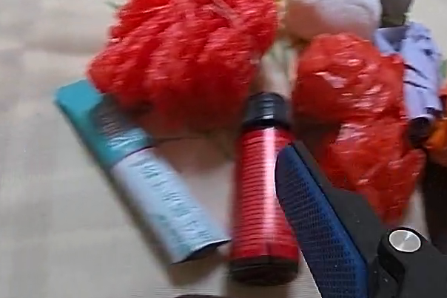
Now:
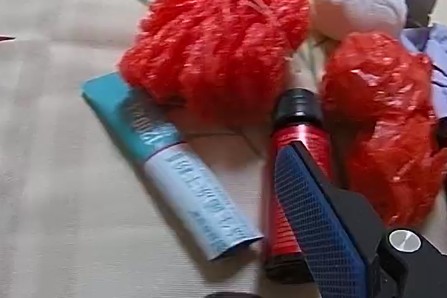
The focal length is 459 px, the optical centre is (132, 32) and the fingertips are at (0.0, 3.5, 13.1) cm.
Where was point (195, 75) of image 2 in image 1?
[160, 81]
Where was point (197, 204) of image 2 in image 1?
[164, 208]
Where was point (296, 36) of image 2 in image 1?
[264, 39]
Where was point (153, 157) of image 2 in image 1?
[121, 161]
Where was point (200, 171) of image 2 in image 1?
[167, 176]
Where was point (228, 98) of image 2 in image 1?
[194, 103]
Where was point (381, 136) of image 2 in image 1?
[346, 138]
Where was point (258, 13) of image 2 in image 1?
[223, 18]
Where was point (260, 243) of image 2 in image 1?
[227, 246]
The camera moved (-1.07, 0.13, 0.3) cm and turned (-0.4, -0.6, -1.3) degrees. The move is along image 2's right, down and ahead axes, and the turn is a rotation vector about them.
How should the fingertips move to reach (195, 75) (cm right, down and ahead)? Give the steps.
In image 1: (160, 81)
Lens distortion: small
Without the rotation = (160, 81) rotated by (0.4, 0.6, 1.3) degrees = (164, 78)
Shift in x = 164 − 195 = -31 px
Pixels from centre = 164 − 132 = 32 px
Depth = (focal length × move right − pixels from centre × move ahead) ÷ shift = (459 × (-1.07) − 32 × 0.3) ÷ (-31) = (-491.13 − 9.6) ÷ (-31) = -500.73 ÷ (-31) = 16.2 cm
Right of the camera = (x − centre x) × depth ÷ focal length = (195 − 132) × 16.2 ÷ 459 = 2.2 cm
Down from the camera = (y − centre y) × depth ÷ focal length = (75 − 32) × 16.2 ÷ 459 = 1.5 cm
Offset = (right, down, depth) − fingertips = (2.2, 1.5, 16.2) − (0.0, 3.5, 13.1) = (2.2, -2.0, 3.1) cm
Between the fingers? no
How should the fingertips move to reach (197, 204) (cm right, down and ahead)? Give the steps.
In image 1: (164, 208)
Lens distortion: too large to triangulate
Estimated depth ≈ 14.1 cm
Right of the camera ≈ 2.1 cm
Down from the camera ≈ 5.6 cm
Offset = (right, down, depth) − fingertips = (2.1, 5.6, 14.1) − (0.0, 3.5, 13.1) = (2.1, 2.1, 1.0) cm
Between the fingers? no
